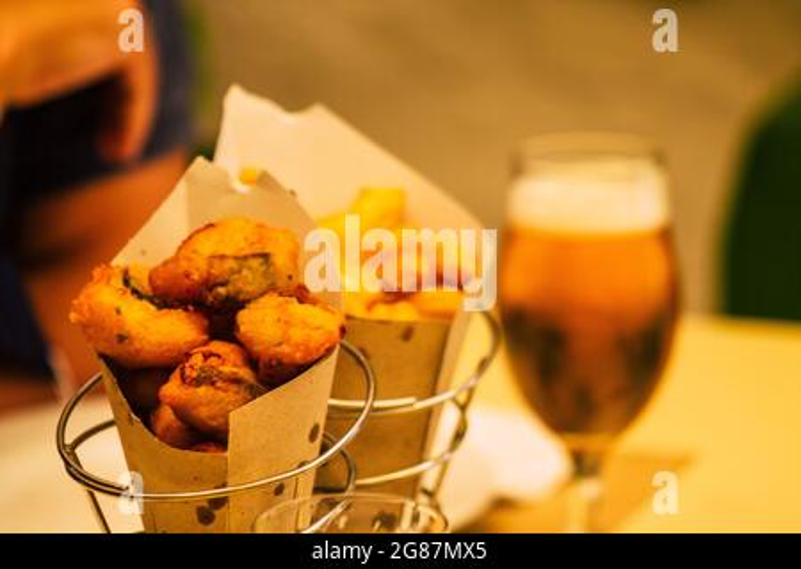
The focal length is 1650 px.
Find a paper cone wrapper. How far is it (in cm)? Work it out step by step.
Pixel: (330, 191)
Edges: (298, 112), (415, 489)
Apparent size = sqrt((415 - 298)**2 + (489 - 112)**2) = 395 px
Actual size ~ 16.2 cm
Depth = focal length * actual size / apparent size = 1650 * 16.2 / 395 = 67.7 cm
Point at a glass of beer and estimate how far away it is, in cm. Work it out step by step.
Pixel: (586, 290)
Edges: (586, 528), (590, 134)
Apparent size = sqrt((590 - 586)**2 + (528 - 134)**2) = 394 px
Actual size ~ 19.3 cm
Depth = focal length * actual size / apparent size = 1650 * 19.3 / 394 = 80.8 cm
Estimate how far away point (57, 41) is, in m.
0.979
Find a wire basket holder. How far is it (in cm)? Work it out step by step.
Pixel: (330, 441)
Edges: (70, 473), (465, 413)
Apparent size = sqrt((465 - 70)**2 + (473 - 413)**2) = 400 px
Actual size ~ 15.1 cm
Depth = focal length * actual size / apparent size = 1650 * 15.1 / 400 = 62.3 cm
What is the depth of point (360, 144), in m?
0.691
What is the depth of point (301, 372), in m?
0.570
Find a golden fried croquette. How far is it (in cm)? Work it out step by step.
Pixel: (228, 265)
Edges: (150, 281), (298, 251)
Apparent size = sqrt((298 - 150)**2 + (281 - 251)**2) = 151 px
Actual size ~ 5.3 cm
Depth = focal length * actual size / apparent size = 1650 * 5.3 / 151 = 57.9 cm
